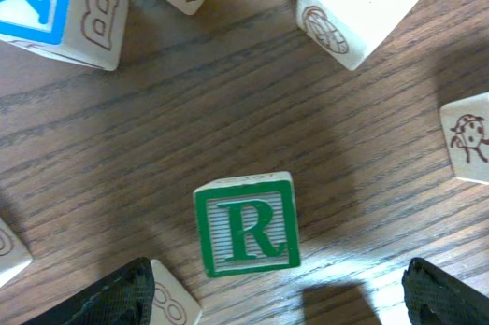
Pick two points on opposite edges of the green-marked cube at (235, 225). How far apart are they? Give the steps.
Physical size ≈ 2.9 cm
Endpoints: (199, 230), (295, 218)
Size in pixels = √((295 - 199)² + (230 - 218)²) = 97 px
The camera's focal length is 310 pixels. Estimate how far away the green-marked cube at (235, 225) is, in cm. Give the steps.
Distance from the camera = focal length × physical size / size in pixels = 310 × 2.9 / 97 = 9.3 cm
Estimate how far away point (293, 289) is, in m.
0.123
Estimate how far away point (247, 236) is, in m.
0.091
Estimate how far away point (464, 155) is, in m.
0.108
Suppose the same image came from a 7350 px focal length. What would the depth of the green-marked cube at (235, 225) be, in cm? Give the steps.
Distance from the camera = focal length × physical size / size in pixels = 7350 × 2.9 / 97 = 219.7 cm
